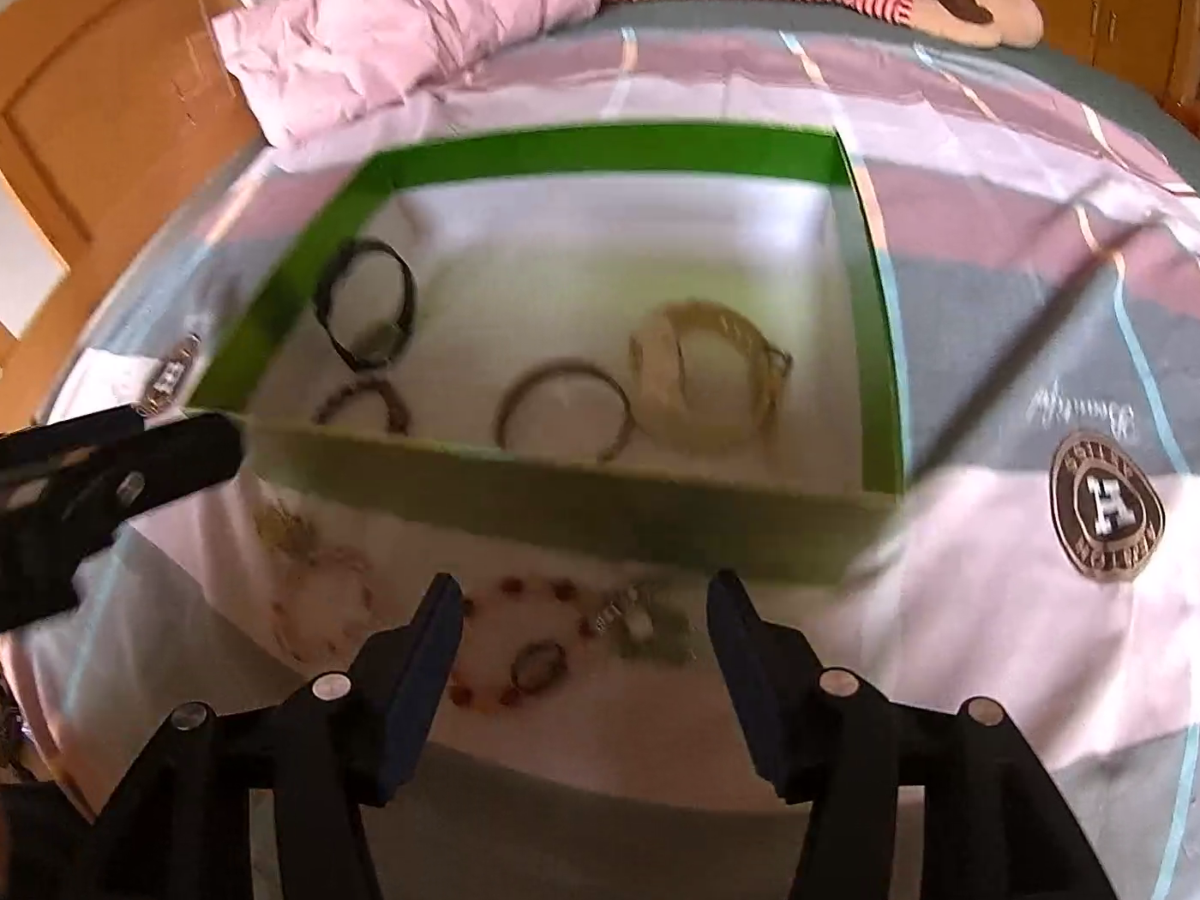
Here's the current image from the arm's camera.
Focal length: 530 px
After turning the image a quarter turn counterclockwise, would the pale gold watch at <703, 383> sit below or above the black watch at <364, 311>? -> Above
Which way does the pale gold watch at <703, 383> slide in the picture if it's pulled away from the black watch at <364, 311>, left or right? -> Right
